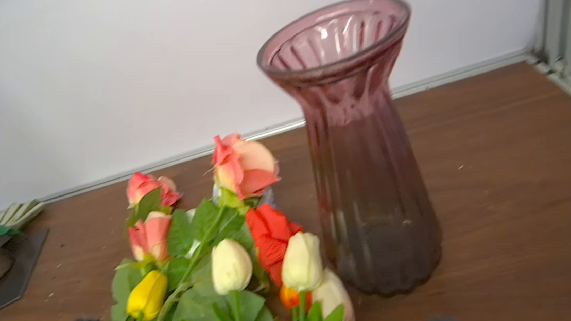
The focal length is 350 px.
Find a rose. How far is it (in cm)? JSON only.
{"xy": [244, 162], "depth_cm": 37.3}
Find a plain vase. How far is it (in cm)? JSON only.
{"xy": [402, 248], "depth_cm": 27.2}
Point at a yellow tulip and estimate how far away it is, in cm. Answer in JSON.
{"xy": [145, 300], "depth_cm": 37.2}
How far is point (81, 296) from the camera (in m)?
0.47
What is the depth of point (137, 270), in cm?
42.0
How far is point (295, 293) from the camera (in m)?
0.31
